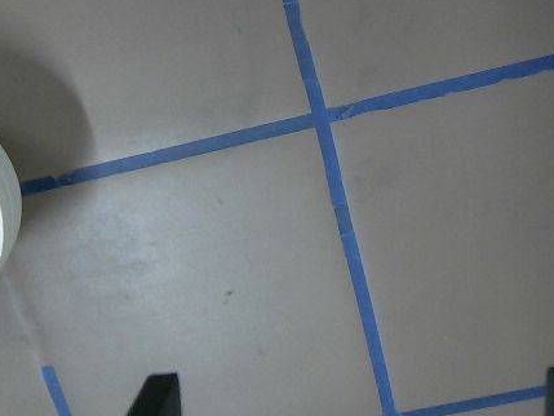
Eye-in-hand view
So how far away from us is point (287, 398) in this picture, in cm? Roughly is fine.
47 centimetres

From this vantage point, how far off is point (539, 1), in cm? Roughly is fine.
36 centimetres

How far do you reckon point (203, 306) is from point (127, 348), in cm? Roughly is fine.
7 centimetres

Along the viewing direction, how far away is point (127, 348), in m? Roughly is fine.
0.47 metres

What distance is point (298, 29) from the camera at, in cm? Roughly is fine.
38 centimetres

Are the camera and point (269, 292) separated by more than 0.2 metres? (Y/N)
Y

